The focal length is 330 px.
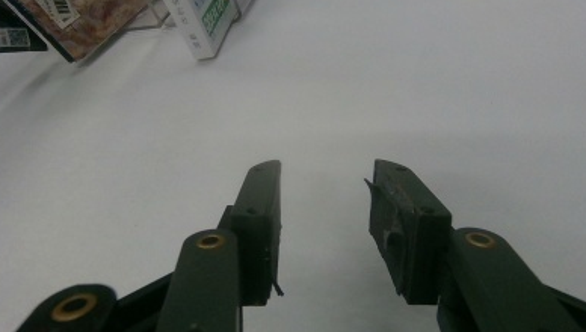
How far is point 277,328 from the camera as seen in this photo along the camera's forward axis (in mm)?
120

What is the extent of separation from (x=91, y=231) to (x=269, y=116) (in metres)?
0.112

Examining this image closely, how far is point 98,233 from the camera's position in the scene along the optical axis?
6.69 inches

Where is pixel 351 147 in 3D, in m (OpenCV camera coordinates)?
(0.028, -0.009, 0.159)

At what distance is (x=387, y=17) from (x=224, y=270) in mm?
203

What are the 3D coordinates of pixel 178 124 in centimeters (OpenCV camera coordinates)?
(-7.1, -2.6, 20.5)

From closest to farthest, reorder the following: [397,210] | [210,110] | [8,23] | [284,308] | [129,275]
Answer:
[397,210]
[284,308]
[129,275]
[210,110]
[8,23]

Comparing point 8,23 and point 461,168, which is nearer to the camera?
point 461,168

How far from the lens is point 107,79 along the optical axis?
10.40 inches

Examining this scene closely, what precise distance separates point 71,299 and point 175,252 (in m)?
0.094

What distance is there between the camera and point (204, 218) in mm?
157

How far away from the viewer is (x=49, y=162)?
219mm

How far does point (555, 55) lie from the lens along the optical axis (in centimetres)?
15.8

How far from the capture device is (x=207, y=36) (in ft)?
0.730

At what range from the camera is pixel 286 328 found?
11.9 cm

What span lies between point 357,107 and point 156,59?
176 millimetres

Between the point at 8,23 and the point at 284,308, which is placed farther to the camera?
the point at 8,23

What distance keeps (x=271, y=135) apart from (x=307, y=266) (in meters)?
0.076

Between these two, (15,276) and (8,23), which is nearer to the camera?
(15,276)

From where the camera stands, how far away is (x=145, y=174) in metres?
0.187

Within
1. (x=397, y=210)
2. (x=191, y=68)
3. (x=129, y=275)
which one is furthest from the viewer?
(x=191, y=68)

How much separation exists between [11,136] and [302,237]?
254mm

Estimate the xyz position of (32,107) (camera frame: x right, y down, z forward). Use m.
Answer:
(-0.215, -0.048, 0.271)
